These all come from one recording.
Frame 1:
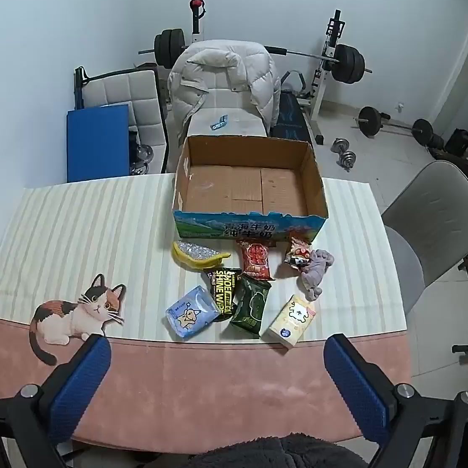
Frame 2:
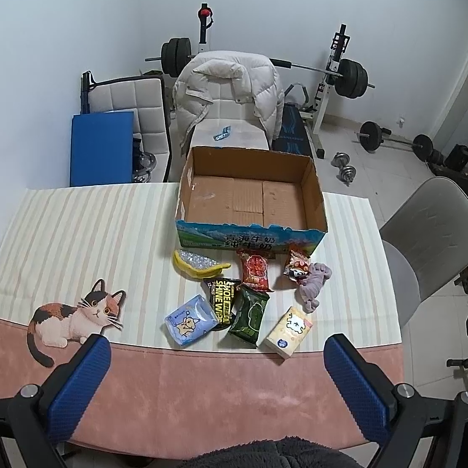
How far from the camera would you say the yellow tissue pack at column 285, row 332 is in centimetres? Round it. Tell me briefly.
The yellow tissue pack at column 285, row 332 appears at a camera distance of 50 cm.
